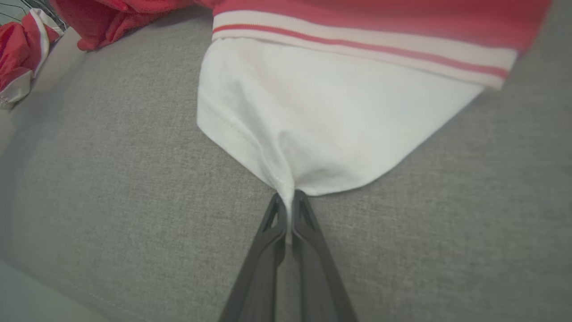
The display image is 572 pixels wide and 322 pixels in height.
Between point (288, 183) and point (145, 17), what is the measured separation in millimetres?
212

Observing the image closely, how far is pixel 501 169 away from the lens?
0.07 m

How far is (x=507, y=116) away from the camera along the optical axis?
0.08 metres

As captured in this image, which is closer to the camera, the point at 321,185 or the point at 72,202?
the point at 321,185

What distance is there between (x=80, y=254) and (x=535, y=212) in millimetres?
203

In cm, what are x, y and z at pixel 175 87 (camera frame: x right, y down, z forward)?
(-7.2, -4.7, 14.4)

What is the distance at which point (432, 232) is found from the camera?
0.07 meters

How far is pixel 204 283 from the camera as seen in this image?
90mm

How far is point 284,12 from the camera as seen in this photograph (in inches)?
4.65

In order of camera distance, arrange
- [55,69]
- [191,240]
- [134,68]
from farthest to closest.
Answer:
[55,69] > [134,68] > [191,240]

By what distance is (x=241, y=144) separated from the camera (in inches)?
4.16

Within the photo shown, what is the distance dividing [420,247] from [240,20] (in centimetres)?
13.9

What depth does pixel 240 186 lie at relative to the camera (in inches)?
4.01

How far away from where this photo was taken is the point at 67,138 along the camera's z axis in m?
0.17

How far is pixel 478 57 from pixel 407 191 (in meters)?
0.06

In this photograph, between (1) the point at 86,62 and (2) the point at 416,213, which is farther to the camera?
(1) the point at 86,62

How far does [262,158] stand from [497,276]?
0.09 meters

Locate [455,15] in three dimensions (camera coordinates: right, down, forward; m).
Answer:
(0.071, -0.061, 0.090)

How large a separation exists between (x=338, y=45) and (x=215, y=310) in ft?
0.42

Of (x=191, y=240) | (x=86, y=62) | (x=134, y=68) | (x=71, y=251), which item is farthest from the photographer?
(x=86, y=62)

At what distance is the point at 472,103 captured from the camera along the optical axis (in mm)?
84

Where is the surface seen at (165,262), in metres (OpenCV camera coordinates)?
(-0.054, 0.047, 0.099)
